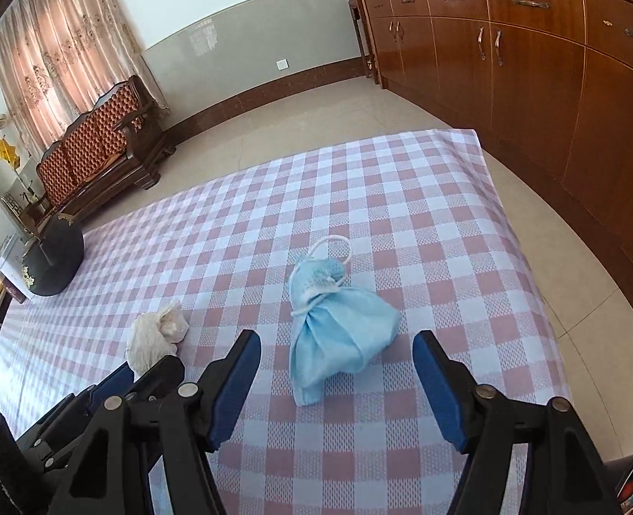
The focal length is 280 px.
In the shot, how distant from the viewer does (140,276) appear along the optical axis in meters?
0.245

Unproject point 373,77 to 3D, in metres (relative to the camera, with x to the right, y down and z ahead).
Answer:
(0.440, -1.490, 1.911)

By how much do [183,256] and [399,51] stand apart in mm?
1633

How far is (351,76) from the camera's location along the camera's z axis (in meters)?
2.065

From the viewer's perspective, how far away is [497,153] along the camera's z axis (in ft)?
2.815

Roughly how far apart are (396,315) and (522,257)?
0.115 m

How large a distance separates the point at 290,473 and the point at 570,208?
37.22 inches

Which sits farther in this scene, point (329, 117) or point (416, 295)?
point (329, 117)

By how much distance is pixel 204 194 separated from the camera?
1.001 feet

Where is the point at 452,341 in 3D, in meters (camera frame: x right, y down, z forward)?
(0.067, 0.042, 0.121)

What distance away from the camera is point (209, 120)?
7.061 feet

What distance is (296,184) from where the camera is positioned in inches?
9.95

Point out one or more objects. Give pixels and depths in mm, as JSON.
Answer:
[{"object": "crumpled blue face mask", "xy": [337, 316], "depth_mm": 114}, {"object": "checked tablecloth", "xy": [401, 203], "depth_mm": 195}]

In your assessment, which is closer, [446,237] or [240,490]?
[240,490]

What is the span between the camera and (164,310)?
162 millimetres

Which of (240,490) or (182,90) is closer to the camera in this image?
(240,490)

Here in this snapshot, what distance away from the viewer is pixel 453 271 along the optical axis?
14.6 cm

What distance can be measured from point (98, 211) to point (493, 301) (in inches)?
113.16
